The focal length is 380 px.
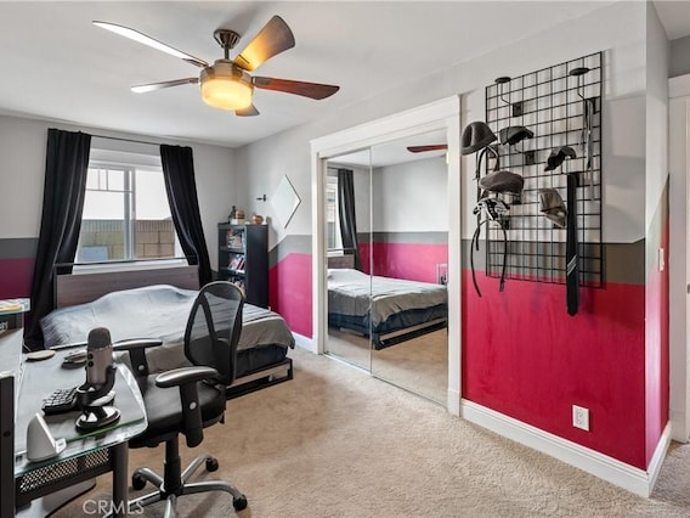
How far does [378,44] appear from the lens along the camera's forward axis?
96.1 inches

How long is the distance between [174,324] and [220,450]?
4.23 feet

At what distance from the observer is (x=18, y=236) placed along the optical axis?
151 inches

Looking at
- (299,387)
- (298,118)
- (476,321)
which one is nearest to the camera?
(476,321)

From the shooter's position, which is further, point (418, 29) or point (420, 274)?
point (420, 274)

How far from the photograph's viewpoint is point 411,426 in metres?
2.66

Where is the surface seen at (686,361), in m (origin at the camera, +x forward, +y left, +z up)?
(2.44, -2.12, -0.64)

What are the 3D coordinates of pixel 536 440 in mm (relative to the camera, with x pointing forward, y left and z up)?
(2383, -1170, -1113)

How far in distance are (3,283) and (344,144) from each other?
3677 mm

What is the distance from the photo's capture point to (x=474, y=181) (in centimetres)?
266

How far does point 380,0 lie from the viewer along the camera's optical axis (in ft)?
6.51

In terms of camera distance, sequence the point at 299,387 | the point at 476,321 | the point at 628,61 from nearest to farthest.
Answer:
the point at 628,61, the point at 476,321, the point at 299,387

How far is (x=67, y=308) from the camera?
12.6 feet

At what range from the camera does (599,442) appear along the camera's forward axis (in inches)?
84.3

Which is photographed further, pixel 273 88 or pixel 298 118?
pixel 298 118

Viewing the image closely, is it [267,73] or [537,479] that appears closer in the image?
[537,479]

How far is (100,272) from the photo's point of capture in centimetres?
420

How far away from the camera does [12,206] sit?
149 inches

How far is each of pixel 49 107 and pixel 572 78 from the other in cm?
427

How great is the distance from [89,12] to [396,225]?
273cm

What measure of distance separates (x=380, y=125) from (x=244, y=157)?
258 centimetres

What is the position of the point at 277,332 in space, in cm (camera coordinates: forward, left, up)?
(335, 59, -64)

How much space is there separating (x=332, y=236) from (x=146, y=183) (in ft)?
8.26
